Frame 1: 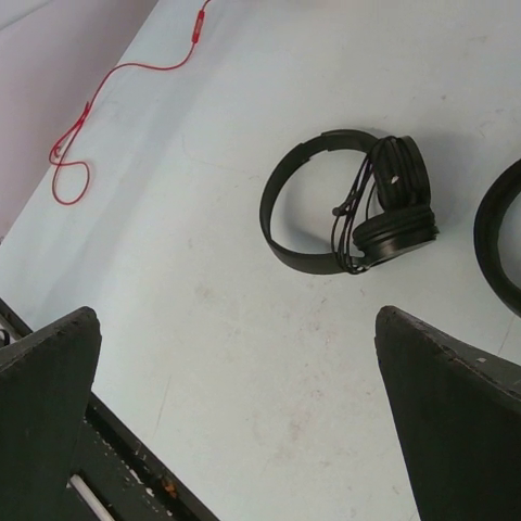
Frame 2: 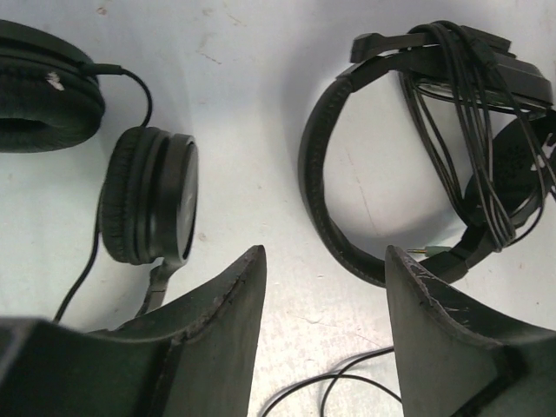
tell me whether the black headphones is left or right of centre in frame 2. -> Left.
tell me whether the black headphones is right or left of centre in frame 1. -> Right.
